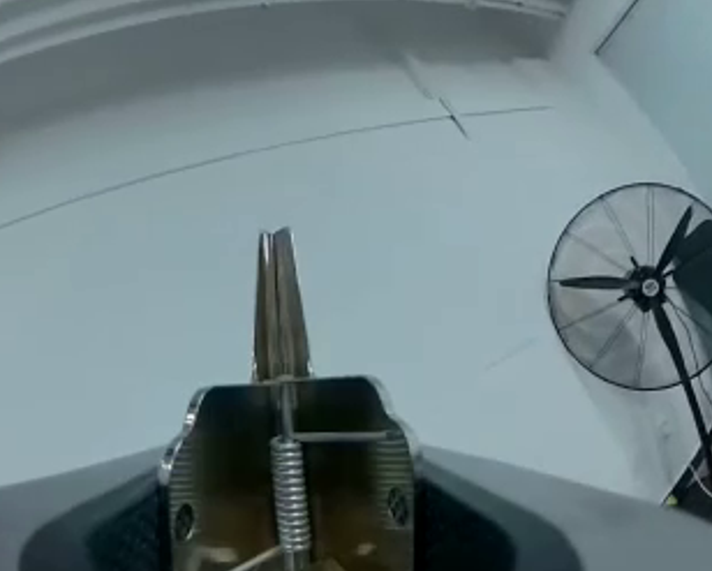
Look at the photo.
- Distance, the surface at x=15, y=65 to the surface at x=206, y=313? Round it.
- 189 cm
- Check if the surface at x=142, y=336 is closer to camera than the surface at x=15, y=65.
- Yep
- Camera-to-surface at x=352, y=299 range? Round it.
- 118 cm
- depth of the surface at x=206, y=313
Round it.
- 103 cm
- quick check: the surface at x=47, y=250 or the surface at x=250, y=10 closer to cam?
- The surface at x=47, y=250
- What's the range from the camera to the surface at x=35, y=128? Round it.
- 109 cm
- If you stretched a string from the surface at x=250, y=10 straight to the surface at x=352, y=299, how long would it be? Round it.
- 186 cm
